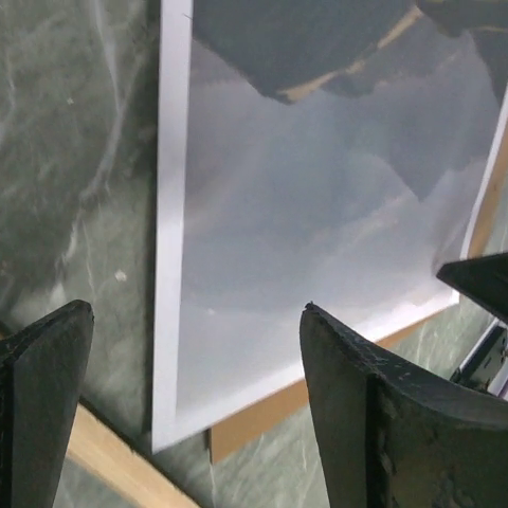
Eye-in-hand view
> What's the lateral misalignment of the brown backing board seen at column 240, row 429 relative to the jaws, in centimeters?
2.1 centimeters right
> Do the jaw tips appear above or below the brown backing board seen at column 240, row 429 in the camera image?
above
